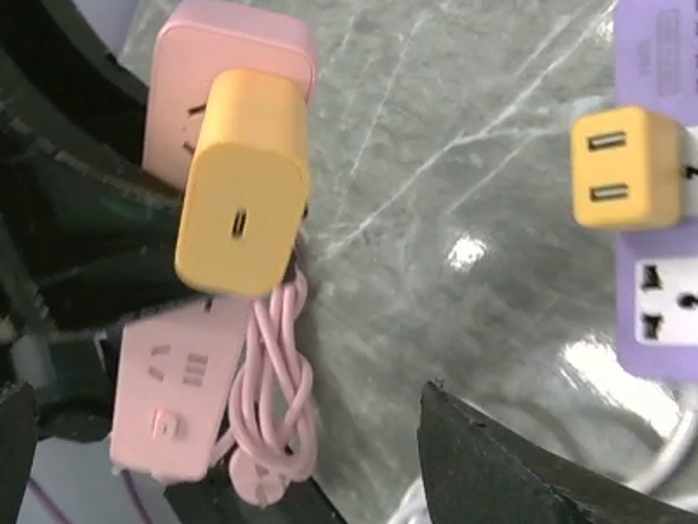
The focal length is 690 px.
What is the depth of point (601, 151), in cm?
23.7
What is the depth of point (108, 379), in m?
0.447
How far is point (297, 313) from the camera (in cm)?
44.0
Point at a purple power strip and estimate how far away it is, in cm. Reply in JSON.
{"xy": [660, 16], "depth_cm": 26.4}
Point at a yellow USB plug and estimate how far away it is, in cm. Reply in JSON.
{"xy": [625, 148], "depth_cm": 23.2}
